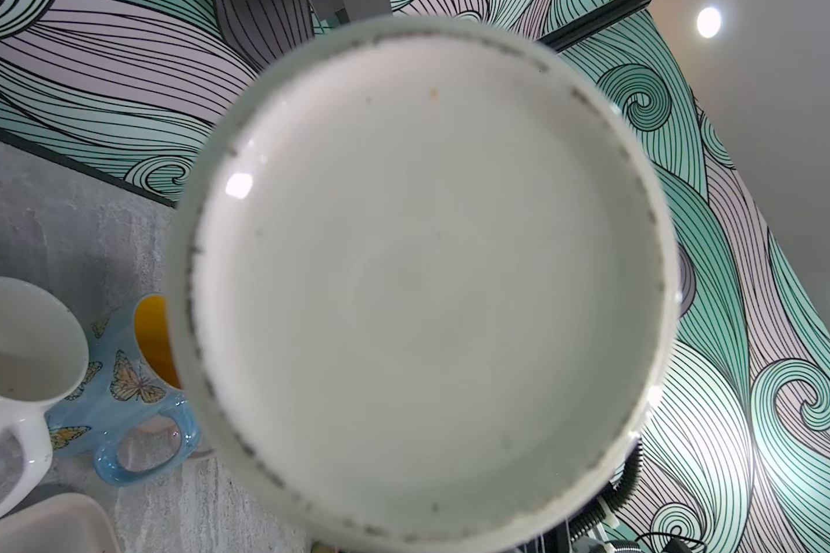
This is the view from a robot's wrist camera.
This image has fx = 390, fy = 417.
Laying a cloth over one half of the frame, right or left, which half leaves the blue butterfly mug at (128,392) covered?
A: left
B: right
A
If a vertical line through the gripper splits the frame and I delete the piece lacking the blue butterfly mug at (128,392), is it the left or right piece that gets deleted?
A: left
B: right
B
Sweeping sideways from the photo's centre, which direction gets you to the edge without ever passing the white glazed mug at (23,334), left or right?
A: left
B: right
B
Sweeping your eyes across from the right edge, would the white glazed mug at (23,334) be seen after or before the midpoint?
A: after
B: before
A
